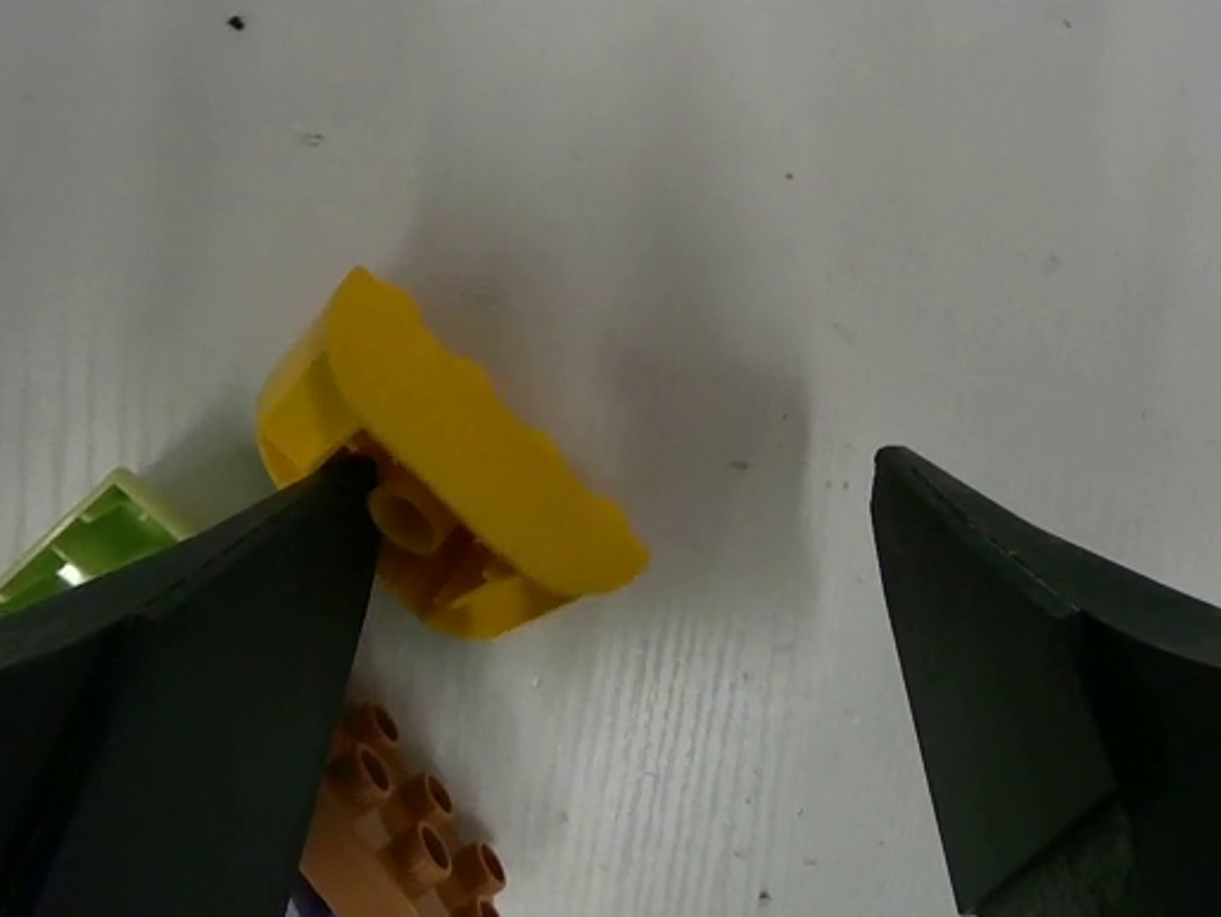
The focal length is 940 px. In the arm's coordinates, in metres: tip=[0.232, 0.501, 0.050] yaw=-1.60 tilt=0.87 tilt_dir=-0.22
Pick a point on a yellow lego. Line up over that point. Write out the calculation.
Yellow lego: pixel (497, 535)
Going straight down, the gripper lands at: (604, 458)
Gap right in the picture: about -0.021 m
Gap up in the picture: about -0.006 m
Picture right, in the arm's axes = (cos(yaw), sin(yaw)) = (cos(-1.60), sin(-1.60)) = (-0.029, -1.000)
Picture up, in the arm's axes = (-sin(yaw), cos(yaw)) = (1.000, -0.029)
Move = gap right * picture right + gap up * picture up = -0.021 * (-0.029, -1.000) + (-0.006) * (1.000, -0.029) = (-0.005, 0.021) m
Target = tip + move = (0.232, 0.501) + (-0.005, 0.021) = (0.227, 0.522) m
Distance to move = sqrt((-0.005)^2 + 0.021^2) = 0.022 m
Lined up before moving (within 0.02 m)? 0.022 >= 0.02, so no
